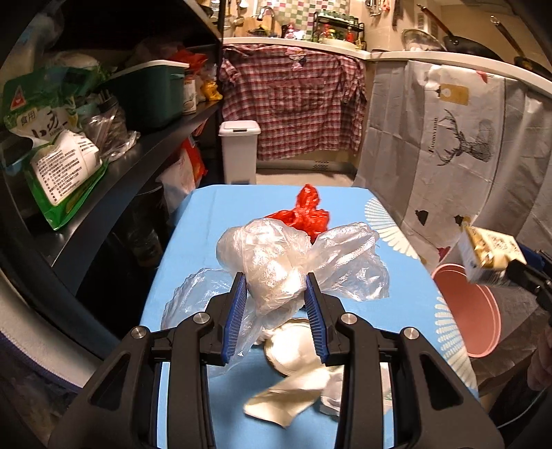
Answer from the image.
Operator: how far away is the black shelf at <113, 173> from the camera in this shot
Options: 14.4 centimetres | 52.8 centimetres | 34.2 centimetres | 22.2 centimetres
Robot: 22.2 centimetres
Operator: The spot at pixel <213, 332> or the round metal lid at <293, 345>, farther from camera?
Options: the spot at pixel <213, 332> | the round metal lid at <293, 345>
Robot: the round metal lid at <293, 345>
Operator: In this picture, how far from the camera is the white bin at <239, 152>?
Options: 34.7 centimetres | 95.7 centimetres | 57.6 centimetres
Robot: 95.7 centimetres
